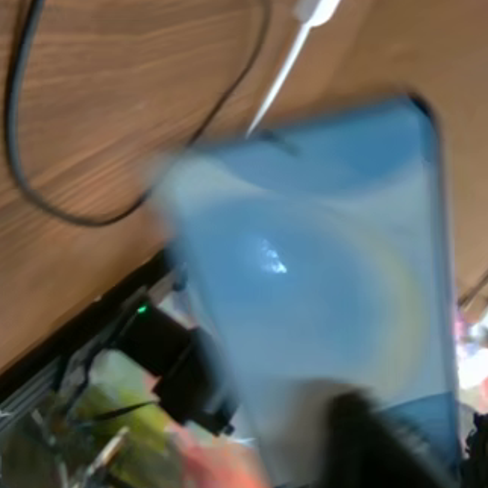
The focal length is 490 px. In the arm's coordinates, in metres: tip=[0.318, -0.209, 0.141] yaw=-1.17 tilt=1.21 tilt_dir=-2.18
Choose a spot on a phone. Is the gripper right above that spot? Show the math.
Phone: at (305, 212)
Going straight down, the gripper lands: left of the picture
Error right in the picture ≈ 0.056 m
Error up in the picture ≈ -0.026 m
Picture right, in the arm's axes = (cos(yaw), sin(yaw)) = (cos(-1.17), sin(-1.17)) = (0.390, -0.921)
Picture up, in the arm's axes = (-sin(yaw), cos(yaw)) = (0.921, 0.390)
Move = error right × picture right + error up × picture up = 0.056 × (0.390, -0.921) + (-0.026) × (0.921, 0.390) = (-0.002, -0.062) m
Goal = tip + move = (0.318, -0.209) + (-0.002, -0.062) = (0.316, -0.271) m
Length of the move = √((-0.002)² + (-0.062)²) = 0.062 m
Lined up (within 0.02 m)? 0.062 ≥ 0.02, so no
